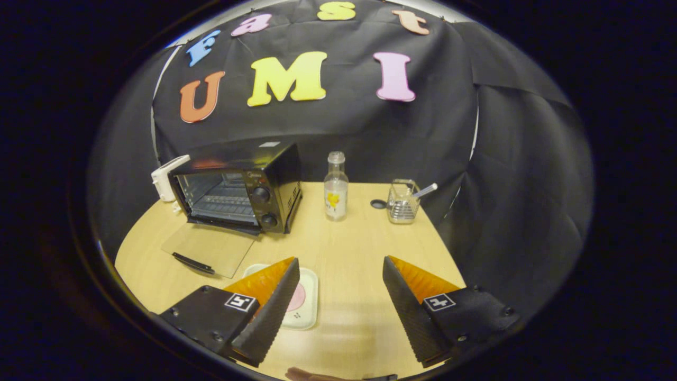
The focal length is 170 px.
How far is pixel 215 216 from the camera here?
1.245 ft

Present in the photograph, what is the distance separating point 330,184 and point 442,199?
0.734 m

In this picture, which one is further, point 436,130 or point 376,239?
point 436,130

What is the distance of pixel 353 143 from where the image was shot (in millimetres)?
686

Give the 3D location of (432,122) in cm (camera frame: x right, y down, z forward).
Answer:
(41.6, -36.3, 61.8)

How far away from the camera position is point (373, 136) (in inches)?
26.41

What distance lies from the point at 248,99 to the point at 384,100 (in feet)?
1.907

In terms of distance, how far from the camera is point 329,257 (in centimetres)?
33.6

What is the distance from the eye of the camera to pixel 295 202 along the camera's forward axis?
0.473 m

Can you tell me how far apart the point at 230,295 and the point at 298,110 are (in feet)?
2.359

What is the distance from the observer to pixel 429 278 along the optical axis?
0.093 m

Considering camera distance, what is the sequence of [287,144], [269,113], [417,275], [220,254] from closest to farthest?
[417,275], [220,254], [287,144], [269,113]

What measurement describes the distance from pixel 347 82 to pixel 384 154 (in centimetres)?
39.1

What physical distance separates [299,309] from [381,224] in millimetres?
316

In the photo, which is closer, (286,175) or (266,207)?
(266,207)

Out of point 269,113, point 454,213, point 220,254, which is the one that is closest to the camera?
point 220,254

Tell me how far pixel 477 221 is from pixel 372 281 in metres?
0.703

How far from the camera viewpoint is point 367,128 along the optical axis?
2.137 ft

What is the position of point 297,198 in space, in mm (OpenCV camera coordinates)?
(-124, 14, 489)

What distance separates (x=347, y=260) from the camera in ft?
1.084

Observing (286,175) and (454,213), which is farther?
(454,213)

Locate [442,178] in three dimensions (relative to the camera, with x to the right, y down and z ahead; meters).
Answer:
(0.533, -0.093, 0.762)

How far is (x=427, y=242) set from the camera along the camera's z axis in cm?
37.5
